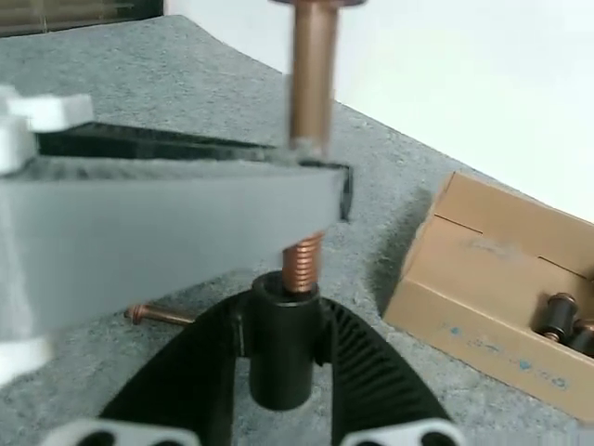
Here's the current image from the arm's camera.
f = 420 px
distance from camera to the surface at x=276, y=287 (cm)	11.5
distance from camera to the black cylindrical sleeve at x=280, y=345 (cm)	11.2
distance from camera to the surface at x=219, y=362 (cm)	9.4
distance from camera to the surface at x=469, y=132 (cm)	48.9
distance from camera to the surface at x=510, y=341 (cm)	25.9
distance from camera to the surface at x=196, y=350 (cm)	9.8
